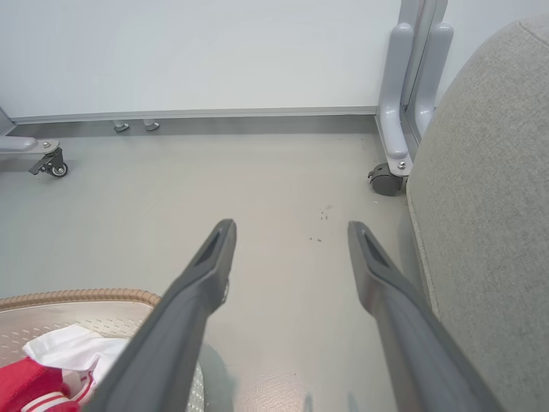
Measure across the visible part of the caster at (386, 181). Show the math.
Physical size ≈ 6.0 cm
Opposite edges: (372, 170), (398, 191)
Size in the image = √((398 − 372)² + (191 − 170)²) = 33 px
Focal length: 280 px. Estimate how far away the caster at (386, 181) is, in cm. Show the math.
Depth = focal length × physical size ÷ size in the image = 280 × 6.0 ÷ 33 = 50.9 cm
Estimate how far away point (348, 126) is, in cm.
68.3
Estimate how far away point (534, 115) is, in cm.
18.0
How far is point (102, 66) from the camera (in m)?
0.587
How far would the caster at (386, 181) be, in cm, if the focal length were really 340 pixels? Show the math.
Depth = focal length × physical size ÷ size in the image = 340 × 6.0 ÷ 33 = 61.8 cm
